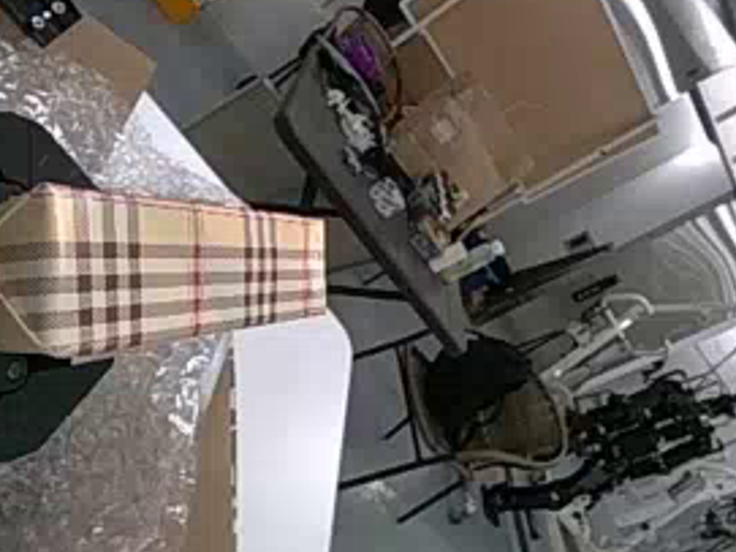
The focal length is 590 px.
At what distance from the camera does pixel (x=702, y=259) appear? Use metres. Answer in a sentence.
It's about 4.47 m away.
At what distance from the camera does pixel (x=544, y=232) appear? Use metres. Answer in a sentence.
It's about 4.82 m away.
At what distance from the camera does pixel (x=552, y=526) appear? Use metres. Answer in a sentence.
It's about 3.80 m away.
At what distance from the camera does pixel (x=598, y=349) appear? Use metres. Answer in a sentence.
It's about 3.55 m away.
